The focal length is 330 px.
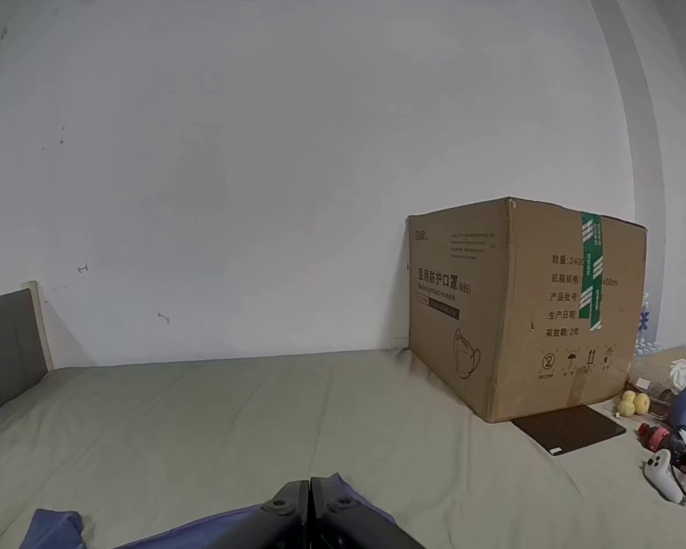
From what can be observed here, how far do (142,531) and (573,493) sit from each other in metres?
0.714

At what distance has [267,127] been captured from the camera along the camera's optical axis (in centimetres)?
111.8

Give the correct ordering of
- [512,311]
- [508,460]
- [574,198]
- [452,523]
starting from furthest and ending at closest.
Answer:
1. [574,198]
2. [512,311]
3. [508,460]
4. [452,523]

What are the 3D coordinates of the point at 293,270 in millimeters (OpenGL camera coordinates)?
(-174, 18, -1181)

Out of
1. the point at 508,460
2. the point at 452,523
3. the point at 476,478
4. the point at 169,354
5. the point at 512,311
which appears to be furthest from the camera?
the point at 169,354

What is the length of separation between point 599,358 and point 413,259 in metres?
0.704

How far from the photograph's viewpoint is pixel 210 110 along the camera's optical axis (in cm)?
107.8

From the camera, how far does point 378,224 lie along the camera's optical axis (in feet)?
3.988

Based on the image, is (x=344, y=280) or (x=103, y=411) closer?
(x=103, y=411)

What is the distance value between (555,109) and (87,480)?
2087mm

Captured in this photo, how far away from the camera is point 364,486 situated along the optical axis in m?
0.472

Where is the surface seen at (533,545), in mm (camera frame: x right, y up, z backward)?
(283, -357, -306)

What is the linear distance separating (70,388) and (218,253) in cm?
71.1

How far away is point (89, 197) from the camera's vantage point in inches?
40.25

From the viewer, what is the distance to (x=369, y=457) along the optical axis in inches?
21.92

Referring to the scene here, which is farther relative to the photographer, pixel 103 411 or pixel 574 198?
pixel 574 198

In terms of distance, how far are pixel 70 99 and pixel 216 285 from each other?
106.5cm

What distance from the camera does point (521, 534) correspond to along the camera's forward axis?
334 millimetres

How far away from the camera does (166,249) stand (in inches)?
43.15

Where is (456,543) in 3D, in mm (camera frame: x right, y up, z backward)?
(168, -356, -335)

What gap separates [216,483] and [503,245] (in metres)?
0.725

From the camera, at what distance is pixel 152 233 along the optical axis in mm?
1082

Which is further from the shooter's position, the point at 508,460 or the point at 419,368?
the point at 419,368
